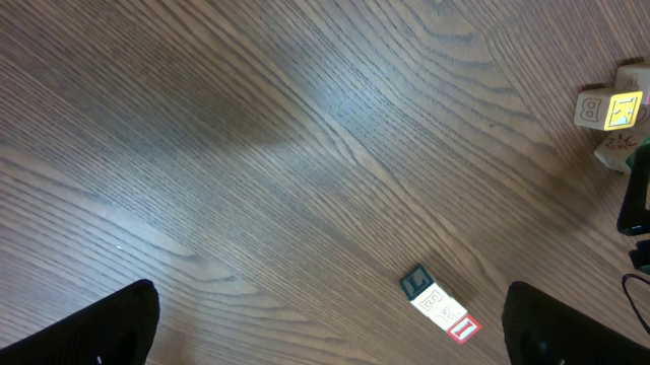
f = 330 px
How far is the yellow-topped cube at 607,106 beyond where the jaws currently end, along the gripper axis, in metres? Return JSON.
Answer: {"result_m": 0.197}
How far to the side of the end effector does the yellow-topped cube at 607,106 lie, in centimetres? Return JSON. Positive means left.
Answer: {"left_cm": -23.0}
